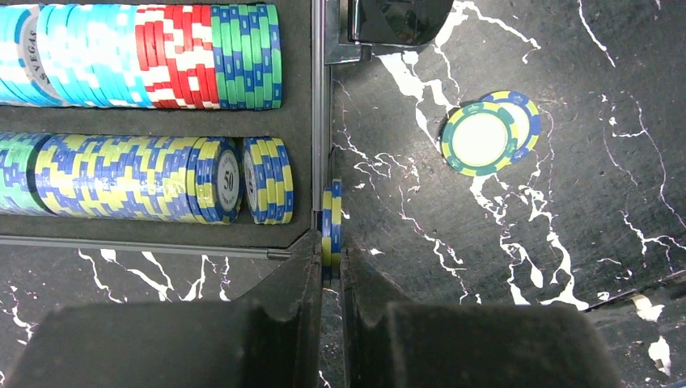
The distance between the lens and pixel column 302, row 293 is 8.2cm.
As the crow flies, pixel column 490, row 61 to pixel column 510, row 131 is 3.7cm.
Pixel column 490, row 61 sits 17.9cm from the camera.
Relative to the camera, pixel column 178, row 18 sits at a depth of 12.6cm.
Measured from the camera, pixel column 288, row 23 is 13.4cm away.
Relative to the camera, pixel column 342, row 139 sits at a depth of 19.7cm.
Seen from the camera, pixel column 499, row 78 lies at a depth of 18.1cm.
